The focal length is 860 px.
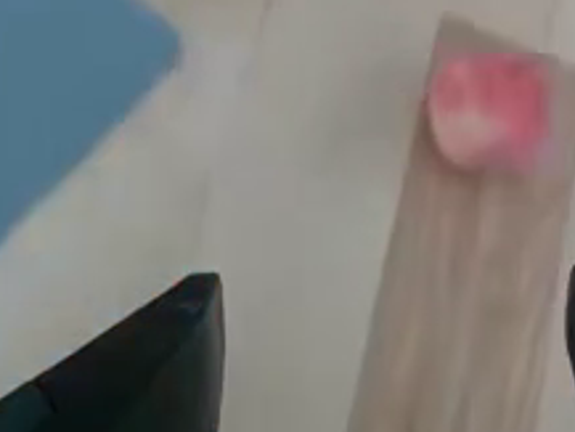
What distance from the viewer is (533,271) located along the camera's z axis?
0.211 m

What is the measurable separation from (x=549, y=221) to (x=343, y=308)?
6.0 cm

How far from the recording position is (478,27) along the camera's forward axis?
21.9 cm

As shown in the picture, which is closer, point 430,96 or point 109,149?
point 109,149

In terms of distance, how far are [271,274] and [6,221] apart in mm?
57

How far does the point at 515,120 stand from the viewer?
7.44 inches

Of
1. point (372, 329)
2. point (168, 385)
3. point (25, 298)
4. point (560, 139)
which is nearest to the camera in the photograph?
point (168, 385)

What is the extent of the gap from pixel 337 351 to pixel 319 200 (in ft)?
0.112

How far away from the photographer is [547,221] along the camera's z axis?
0.215m

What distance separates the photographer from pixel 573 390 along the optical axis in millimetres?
209

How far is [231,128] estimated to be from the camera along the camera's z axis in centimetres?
19.5

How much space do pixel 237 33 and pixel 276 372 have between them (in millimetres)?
78

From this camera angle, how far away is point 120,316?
181 millimetres

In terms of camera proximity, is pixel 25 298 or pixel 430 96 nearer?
pixel 25 298

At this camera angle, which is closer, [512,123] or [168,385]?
[168,385]

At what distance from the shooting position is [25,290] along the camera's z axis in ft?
0.580

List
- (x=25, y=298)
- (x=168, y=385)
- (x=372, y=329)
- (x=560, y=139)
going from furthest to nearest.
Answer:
(x=560, y=139) → (x=372, y=329) → (x=25, y=298) → (x=168, y=385)

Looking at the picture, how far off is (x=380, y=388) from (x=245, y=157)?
0.197 feet

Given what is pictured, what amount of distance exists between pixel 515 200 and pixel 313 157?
0.053 m

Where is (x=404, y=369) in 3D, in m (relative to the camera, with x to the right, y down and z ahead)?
(0.027, 0.035, 0.198)

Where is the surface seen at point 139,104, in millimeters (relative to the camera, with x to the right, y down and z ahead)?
(-33, -25, 189)

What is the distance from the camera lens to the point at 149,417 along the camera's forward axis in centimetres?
7.6

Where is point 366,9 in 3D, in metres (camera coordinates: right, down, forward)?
(0.020, -0.051, 0.210)
